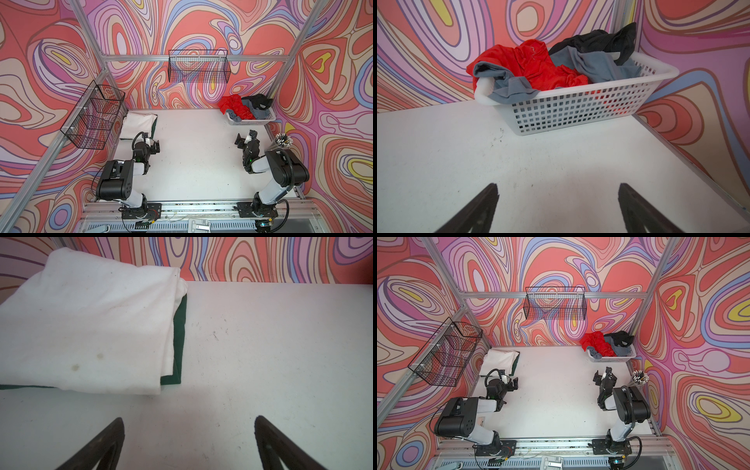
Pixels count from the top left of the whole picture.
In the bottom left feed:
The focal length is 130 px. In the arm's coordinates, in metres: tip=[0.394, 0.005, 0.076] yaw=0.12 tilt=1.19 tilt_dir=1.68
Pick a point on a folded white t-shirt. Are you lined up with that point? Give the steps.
Folded white t-shirt: pixel (90, 327)
Going straight down, the gripper lands at: (184, 443)
Error right in the picture ≈ -0.114 m
Error up in the picture ≈ 0.099 m
Picture right, in the arm's axes = (cos(yaw), sin(yaw)) = (cos(0.12), sin(0.12)) = (0.993, 0.120)
Picture up, in the arm's axes = (-sin(yaw), cos(yaw)) = (-0.120, 0.993)
Move = error right × picture right + error up × picture up = -0.114 × (0.993, 0.120) + 0.099 × (-0.120, 0.993) = (-0.125, 0.085) m
Target = tip + move = (0.394, 0.005) + (-0.125, 0.085) = (0.269, 0.090) m
Length of the move = √((-0.125)² + 0.085²) = 0.151 m
Lined up (within 0.02 m)? 0.151 ≥ 0.02, so no
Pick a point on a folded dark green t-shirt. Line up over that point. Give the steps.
Folded dark green t-shirt: pixel (179, 327)
Going straight down, the gripper lands at: (184, 443)
Error right in the picture ≈ -0.010 m
Error up in the picture ≈ 0.161 m
Picture right, in the arm's axes = (cos(yaw), sin(yaw)) = (cos(0.12), sin(0.12)) = (0.993, 0.120)
Picture up, in the arm's axes = (-sin(yaw), cos(yaw)) = (-0.120, 0.993)
Move = error right × picture right + error up × picture up = -0.010 × (0.993, 0.120) + 0.161 × (-0.120, 0.993) = (-0.029, 0.159) m
Target = tip + move = (0.394, 0.005) + (-0.029, 0.159) = (0.365, 0.164) m
Length of the move = √((-0.029)² + 0.159²) = 0.162 m
Already lined up (within 0.02 m)? 0.162 ≥ 0.02, so no
